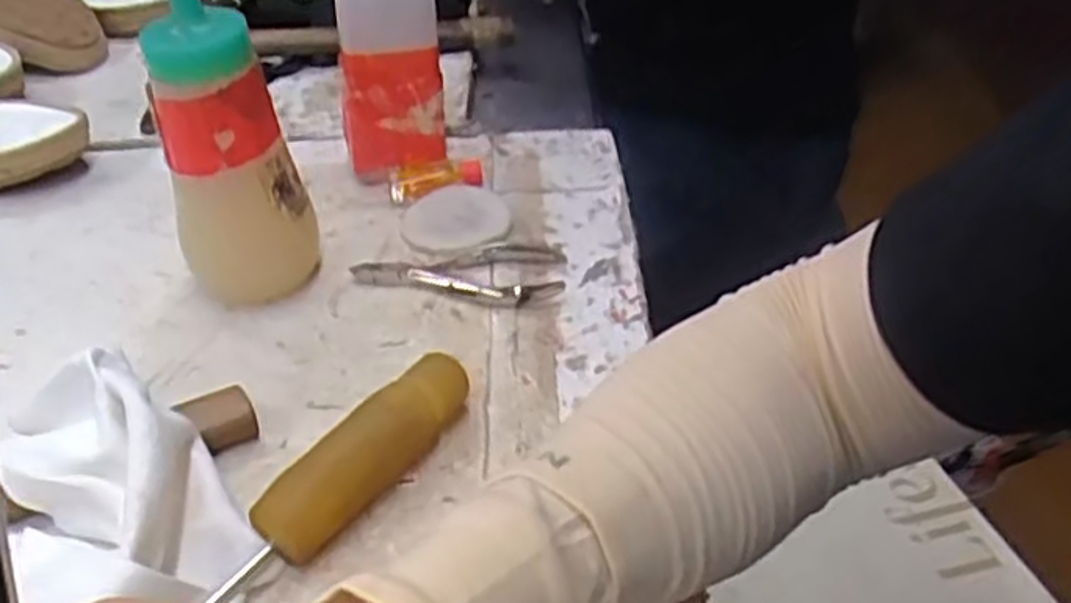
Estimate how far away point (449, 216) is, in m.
0.50
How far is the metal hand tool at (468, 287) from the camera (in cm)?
46.4
